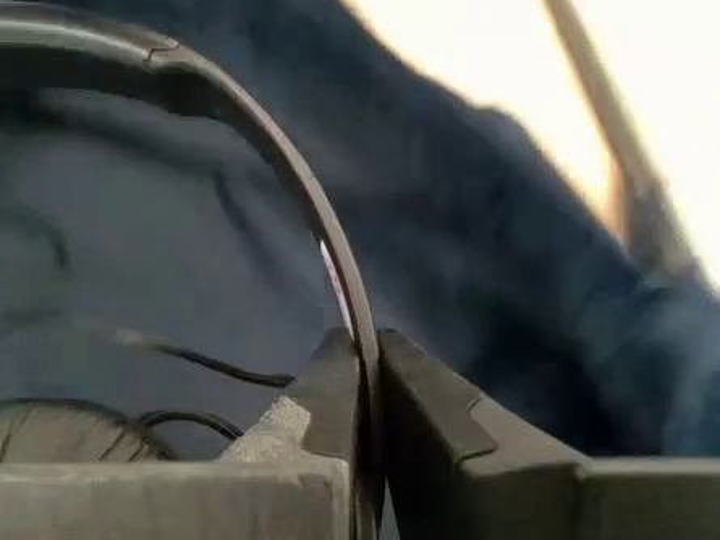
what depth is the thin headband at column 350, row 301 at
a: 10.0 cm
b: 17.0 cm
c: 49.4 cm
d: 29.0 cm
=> a
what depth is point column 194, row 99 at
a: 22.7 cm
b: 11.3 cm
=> b
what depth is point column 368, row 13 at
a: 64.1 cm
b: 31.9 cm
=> b
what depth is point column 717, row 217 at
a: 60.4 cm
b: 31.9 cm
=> b
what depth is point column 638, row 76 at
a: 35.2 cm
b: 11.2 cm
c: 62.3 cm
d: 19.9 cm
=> a
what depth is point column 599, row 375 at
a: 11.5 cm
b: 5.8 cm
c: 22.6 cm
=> c
